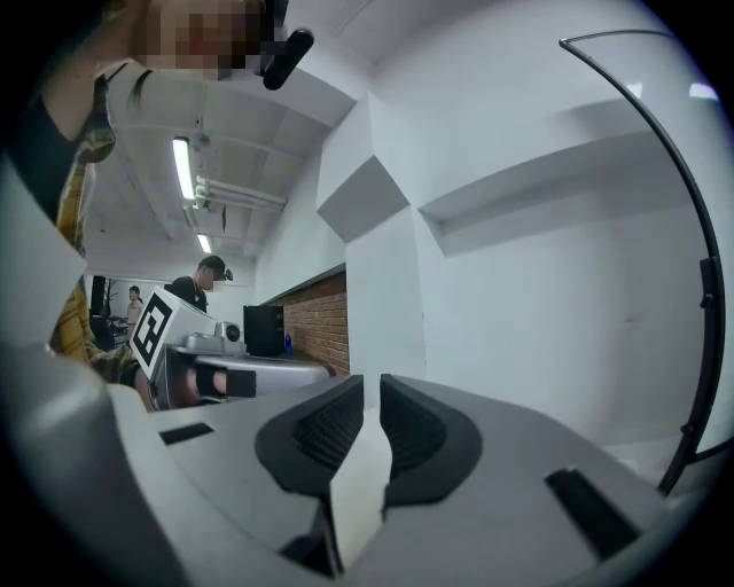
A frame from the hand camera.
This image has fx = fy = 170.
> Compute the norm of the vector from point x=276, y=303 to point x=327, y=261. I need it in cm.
My estimate is 188.7cm.
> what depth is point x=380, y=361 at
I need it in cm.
I'd estimate 57.8cm.
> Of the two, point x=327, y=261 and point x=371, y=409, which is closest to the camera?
That would be point x=371, y=409.
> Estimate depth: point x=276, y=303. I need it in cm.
Approximately 250.1cm.
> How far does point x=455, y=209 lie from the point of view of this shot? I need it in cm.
Point x=455, y=209 sits about 53.6cm away.
